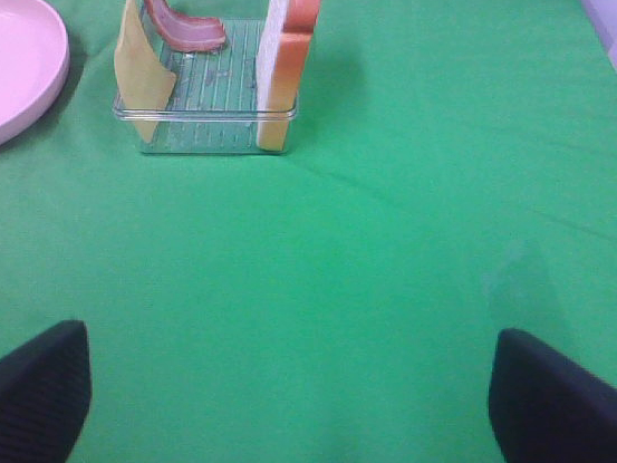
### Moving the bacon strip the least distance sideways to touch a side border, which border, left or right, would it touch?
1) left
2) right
1

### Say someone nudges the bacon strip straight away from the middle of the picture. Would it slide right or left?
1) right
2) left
2

